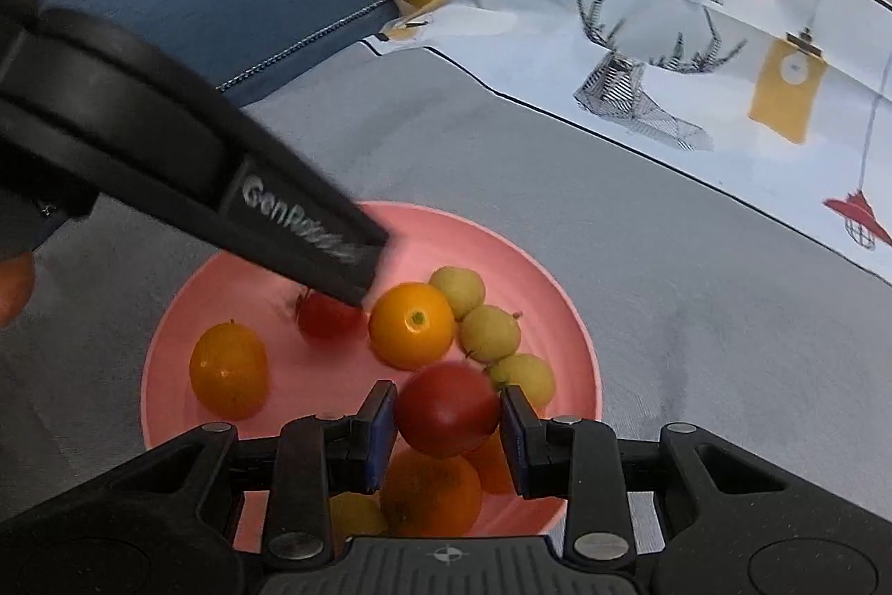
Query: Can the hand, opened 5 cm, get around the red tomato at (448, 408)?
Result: yes
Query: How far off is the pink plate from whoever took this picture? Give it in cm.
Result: about 22.8 cm
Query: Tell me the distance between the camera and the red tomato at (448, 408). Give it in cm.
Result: about 13.0 cm
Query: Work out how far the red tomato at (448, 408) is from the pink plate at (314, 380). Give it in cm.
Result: about 11.7 cm
